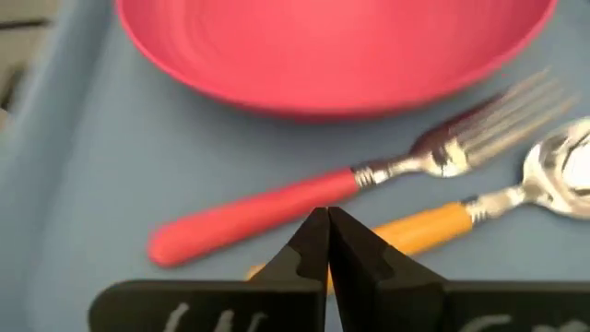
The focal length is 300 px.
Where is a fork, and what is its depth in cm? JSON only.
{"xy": [462, 143], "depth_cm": 14.3}
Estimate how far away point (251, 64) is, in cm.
17.2
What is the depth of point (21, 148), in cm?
14.2
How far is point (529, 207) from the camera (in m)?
0.129
